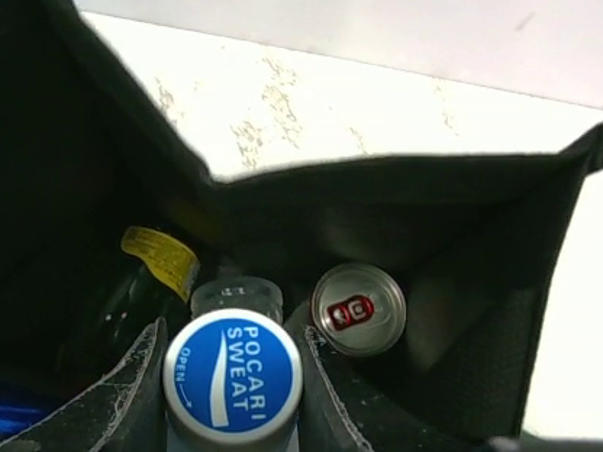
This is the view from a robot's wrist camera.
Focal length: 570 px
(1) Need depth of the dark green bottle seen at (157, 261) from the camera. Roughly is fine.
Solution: 36 cm from the camera.
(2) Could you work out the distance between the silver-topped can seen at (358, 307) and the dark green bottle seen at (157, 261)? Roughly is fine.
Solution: Just about 14 cm.
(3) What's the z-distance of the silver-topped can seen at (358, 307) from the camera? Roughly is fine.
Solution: I'd estimate 31 cm.
